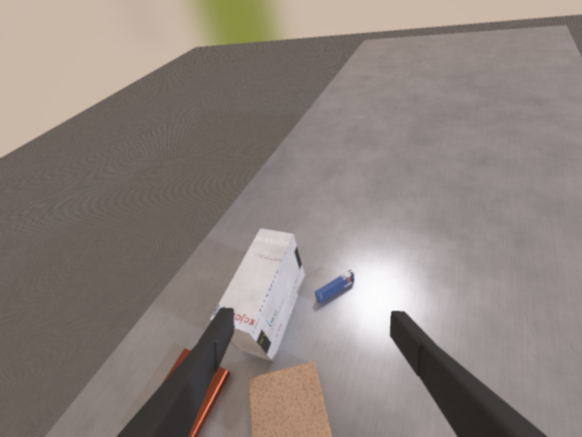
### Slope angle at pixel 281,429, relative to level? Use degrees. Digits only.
0

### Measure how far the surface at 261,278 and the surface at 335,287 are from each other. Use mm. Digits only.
108

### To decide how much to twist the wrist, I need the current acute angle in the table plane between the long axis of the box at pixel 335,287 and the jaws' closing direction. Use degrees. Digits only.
30

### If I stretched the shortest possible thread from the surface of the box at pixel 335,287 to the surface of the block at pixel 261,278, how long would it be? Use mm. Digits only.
26

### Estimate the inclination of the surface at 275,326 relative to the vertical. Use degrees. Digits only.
0

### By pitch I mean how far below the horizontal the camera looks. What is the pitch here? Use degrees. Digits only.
46

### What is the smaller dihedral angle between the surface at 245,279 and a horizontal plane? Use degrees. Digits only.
0

